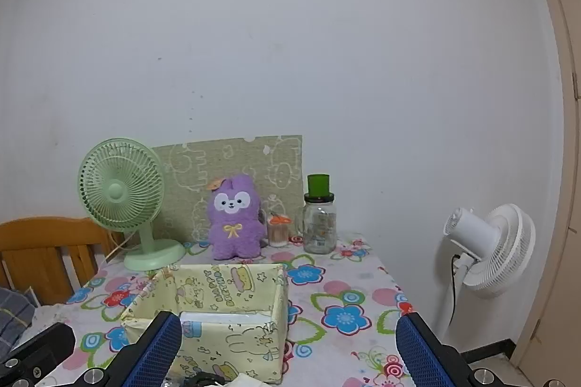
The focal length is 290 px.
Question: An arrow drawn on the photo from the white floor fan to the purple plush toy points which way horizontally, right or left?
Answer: left

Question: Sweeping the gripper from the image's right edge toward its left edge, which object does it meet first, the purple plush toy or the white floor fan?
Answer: the white floor fan

